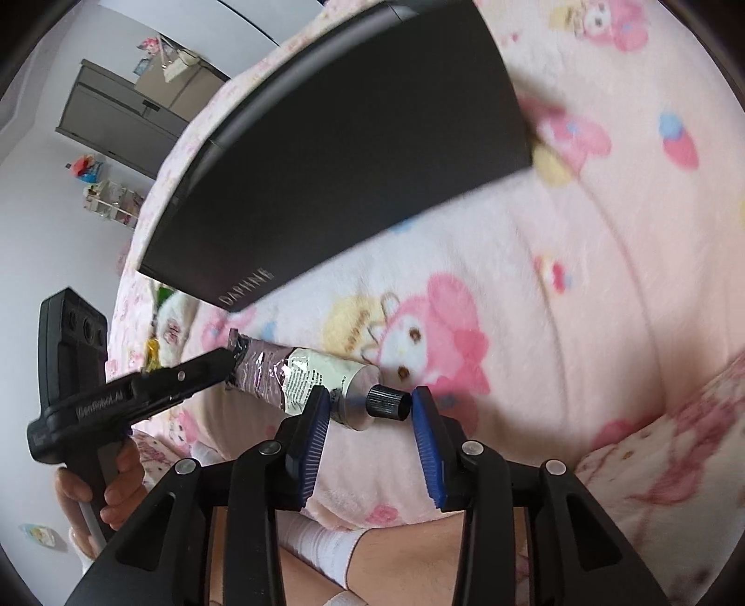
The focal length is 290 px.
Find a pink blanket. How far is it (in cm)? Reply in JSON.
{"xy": [581, 279], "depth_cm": 10.3}
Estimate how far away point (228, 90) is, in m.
0.67
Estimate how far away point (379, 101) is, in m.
0.10
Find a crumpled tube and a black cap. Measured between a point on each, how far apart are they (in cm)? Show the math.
Crumpled tube: at (298, 378), depth ≈ 14.3 cm
Black cap: at (389, 403), depth ≈ 11.8 cm
Offset across the image ≈ 4.5 cm
Depth offset = 14.3 - 11.8 = 2.5 cm
Distance = sqrt(offset across the image^2 + depth offset^2) = sqrt(4.5^2 + 2.5^2) = 5.1 cm
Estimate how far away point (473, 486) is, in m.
0.06
